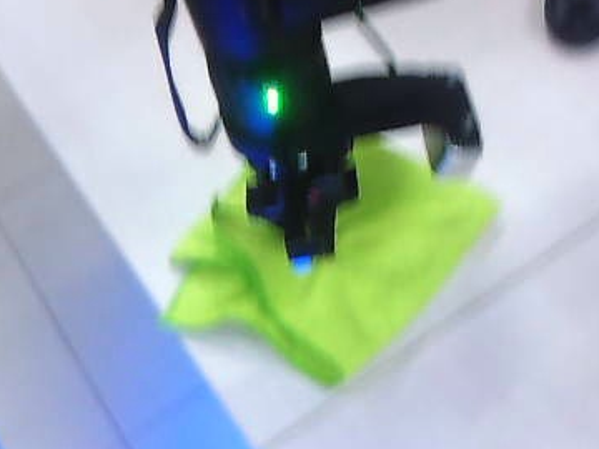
What's the depth to the rag at pixel (346, 266)?
Answer: 17.9 in.
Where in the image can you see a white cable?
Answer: Not visible.
